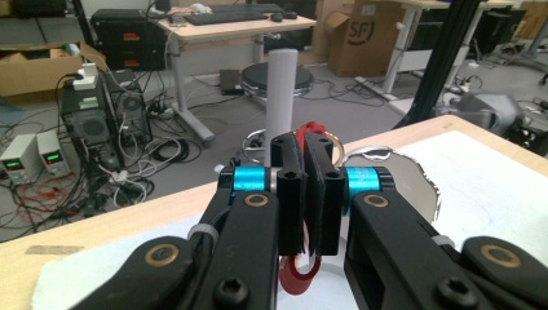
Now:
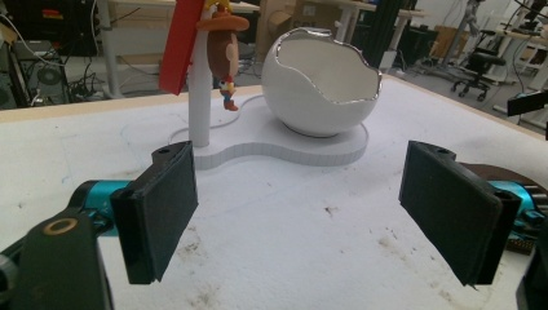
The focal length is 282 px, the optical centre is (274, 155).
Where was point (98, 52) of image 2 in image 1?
[166, 66]
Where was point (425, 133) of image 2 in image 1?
[491, 225]
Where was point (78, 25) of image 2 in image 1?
[151, 43]
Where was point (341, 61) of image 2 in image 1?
[400, 170]
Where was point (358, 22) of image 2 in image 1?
[422, 20]
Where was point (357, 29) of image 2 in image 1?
[420, 27]
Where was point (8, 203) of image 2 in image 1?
out of view
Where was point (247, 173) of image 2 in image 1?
[309, 297]
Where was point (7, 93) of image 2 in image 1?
[103, 125]
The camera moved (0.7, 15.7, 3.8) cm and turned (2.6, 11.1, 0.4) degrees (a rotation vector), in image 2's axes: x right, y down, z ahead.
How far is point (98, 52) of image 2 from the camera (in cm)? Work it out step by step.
In image 1: (166, 66)
Lens distortion: small
Corrected for the turn = (166, 66) rotated by (-2.6, -11.1, -0.4) degrees = (99, 73)
Shift in y = 73 - 52 = 21 px
Pixels from centre = 73 - 155 = -82 px
Depth = (focal length * move down - pixels from centre * move ahead) / shift = (282 * 15.7 - (-82) * 3.8) / 21 = (4427.4 - (-311.6)) / 21 = 4739 / 21 = 225.7 cm
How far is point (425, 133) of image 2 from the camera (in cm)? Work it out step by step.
In image 1: (491, 225)
Lens distortion: small
Corrected for the turn = (491, 225) rotated by (-2.6, -11.1, -0.4) degrees = (417, 229)
Shift in y = 229 - 133 = 96 px
Pixels from centre = 229 - 155 = 74 px
Depth = (focal length * move down - pixels from centre * move ahead) / shift = (282 * 15.7 - 74 * 3.8) / 96 = (4427.4 - 281.2) / 96 = 4146.2 / 96 = 43.2 cm
